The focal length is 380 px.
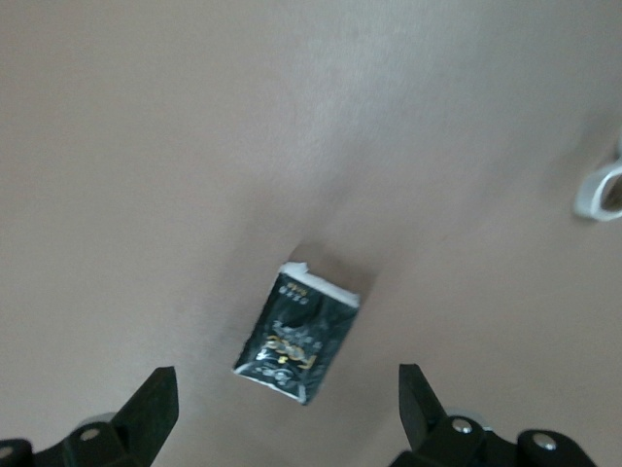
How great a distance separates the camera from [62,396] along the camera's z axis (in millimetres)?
268

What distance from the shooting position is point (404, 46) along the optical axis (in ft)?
0.713

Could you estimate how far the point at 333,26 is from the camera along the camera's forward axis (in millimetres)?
217

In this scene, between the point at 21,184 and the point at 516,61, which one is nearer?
the point at 516,61

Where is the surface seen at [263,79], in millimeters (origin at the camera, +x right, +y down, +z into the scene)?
(-30, -93, 224)

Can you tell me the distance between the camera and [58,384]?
0.266 meters

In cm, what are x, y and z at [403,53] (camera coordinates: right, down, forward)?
(5.3, -10.6, 21.8)

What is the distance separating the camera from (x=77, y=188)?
243 millimetres

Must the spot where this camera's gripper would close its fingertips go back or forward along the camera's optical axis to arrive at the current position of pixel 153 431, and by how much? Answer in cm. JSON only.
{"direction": "back", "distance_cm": 3.8}

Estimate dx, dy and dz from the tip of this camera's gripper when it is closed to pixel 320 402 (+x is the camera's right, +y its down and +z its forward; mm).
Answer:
(15, 55, 93)

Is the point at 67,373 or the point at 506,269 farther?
the point at 67,373

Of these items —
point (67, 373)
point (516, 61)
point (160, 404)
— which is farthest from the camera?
point (67, 373)

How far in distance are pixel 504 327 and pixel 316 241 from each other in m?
0.133

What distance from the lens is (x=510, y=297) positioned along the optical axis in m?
0.238

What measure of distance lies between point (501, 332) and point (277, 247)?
155 mm

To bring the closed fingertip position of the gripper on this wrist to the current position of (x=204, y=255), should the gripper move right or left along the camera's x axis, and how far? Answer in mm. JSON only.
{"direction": "left", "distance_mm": 60}

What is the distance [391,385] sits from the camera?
25.1 cm

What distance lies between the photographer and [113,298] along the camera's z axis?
0.831 ft

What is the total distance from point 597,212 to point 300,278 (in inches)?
7.08

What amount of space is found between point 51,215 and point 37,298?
60 millimetres

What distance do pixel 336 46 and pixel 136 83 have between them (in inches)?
4.87

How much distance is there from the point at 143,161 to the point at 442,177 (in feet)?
0.614

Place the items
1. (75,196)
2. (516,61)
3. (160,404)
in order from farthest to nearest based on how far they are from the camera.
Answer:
(75,196), (516,61), (160,404)

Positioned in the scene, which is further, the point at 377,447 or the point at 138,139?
the point at 377,447

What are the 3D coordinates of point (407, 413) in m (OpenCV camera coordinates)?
(0.034, 0.065, 0.135)

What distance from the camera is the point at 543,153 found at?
0.224 metres

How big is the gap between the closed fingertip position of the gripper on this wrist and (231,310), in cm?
9.6
